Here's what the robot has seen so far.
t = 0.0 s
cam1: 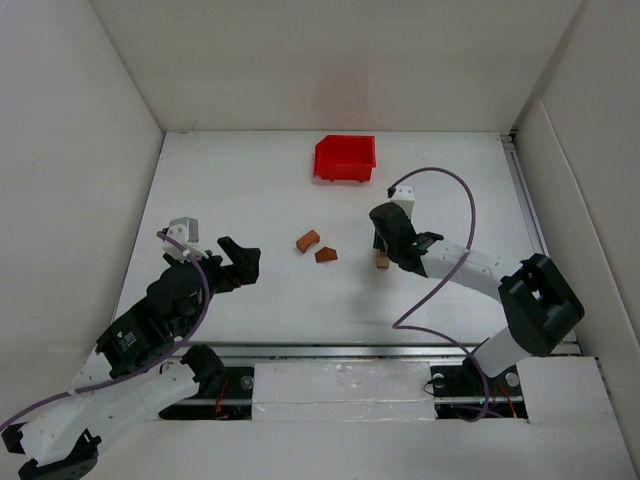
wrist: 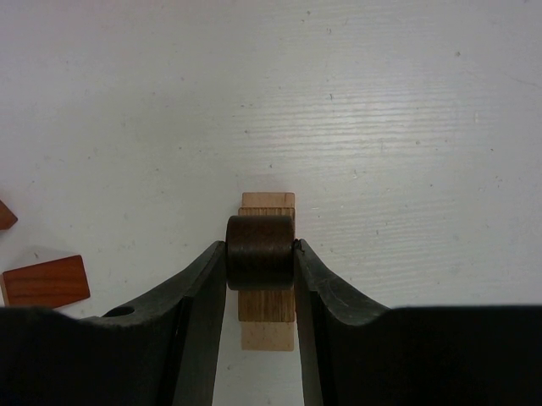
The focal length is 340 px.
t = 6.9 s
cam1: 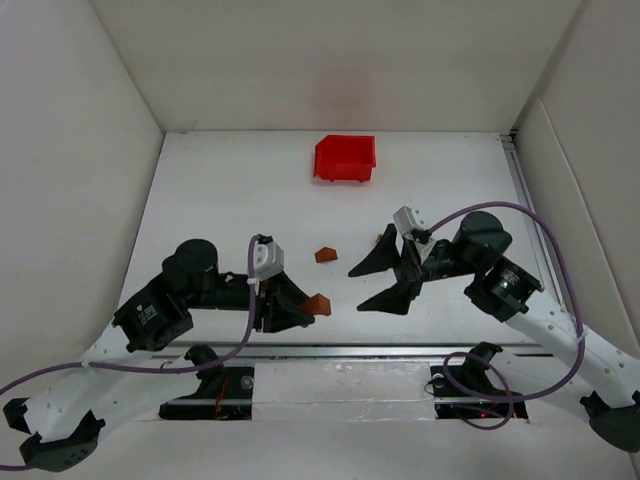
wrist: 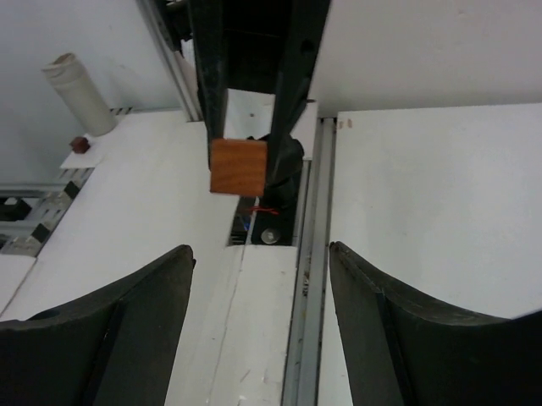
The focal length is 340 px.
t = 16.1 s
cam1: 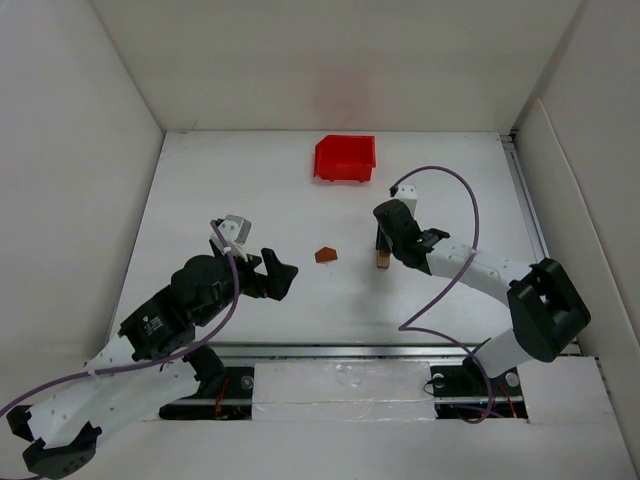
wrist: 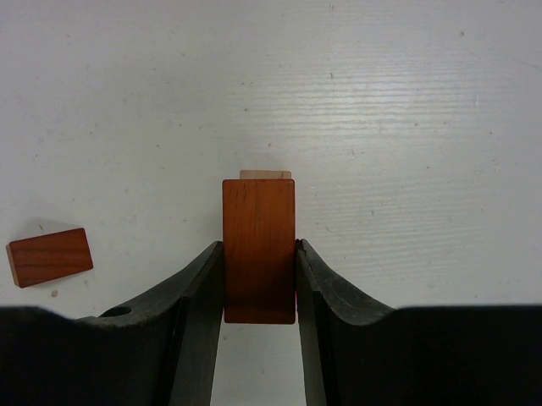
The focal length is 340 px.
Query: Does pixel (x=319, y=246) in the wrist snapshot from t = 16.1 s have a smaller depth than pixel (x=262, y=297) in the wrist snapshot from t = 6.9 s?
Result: Yes.
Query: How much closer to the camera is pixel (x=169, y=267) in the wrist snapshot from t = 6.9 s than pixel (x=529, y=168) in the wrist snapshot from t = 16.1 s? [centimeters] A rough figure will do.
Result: 10 centimetres.
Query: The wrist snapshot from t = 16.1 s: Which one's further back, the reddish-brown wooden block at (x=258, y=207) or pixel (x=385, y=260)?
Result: Pixel (x=385, y=260).
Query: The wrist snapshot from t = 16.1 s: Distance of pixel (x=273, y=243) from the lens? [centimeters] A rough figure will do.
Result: 14 centimetres.
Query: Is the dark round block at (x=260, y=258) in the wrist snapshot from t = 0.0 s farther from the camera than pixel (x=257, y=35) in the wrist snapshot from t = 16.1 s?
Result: No.
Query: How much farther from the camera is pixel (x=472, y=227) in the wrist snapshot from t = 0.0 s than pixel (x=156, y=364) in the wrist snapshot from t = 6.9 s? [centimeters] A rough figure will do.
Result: 11 centimetres.
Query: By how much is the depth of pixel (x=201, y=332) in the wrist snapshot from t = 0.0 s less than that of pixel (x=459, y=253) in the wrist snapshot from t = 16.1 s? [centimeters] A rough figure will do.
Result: 12 centimetres.
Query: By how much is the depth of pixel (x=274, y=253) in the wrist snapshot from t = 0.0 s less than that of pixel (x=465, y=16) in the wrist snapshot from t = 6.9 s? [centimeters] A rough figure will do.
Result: 44 centimetres.
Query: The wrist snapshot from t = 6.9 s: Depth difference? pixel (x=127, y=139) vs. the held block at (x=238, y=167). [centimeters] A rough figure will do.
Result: 62 centimetres.
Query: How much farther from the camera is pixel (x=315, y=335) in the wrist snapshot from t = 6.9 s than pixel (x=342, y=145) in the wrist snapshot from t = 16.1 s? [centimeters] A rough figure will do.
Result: 23 centimetres.
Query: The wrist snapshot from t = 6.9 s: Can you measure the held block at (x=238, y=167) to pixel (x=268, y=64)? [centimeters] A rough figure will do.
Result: 9 centimetres.
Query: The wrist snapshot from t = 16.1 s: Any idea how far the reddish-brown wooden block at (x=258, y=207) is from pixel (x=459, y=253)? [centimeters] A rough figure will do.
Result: 15 centimetres.
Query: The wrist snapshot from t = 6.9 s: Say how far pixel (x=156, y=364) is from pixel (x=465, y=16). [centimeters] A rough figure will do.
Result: 73 centimetres.
